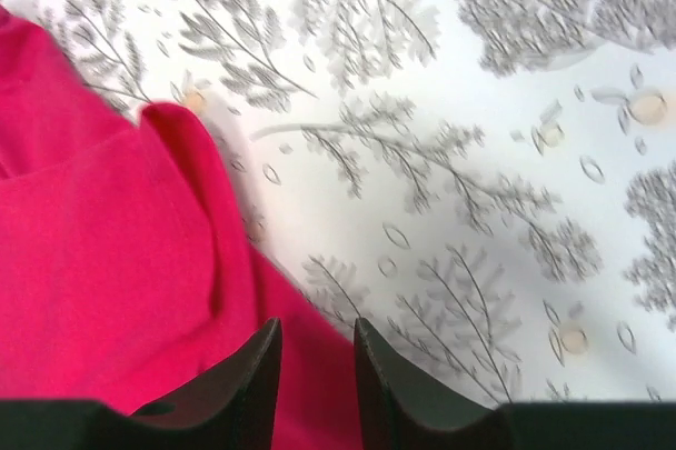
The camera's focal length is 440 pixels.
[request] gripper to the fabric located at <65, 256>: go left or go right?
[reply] Left, that's it.
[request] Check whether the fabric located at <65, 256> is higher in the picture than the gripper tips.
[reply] Yes.
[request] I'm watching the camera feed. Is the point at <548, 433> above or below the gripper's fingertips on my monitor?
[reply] The point at <548, 433> appears below the gripper's fingertips in the photo.
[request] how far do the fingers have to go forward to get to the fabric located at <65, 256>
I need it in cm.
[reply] Close to 4.9 cm.
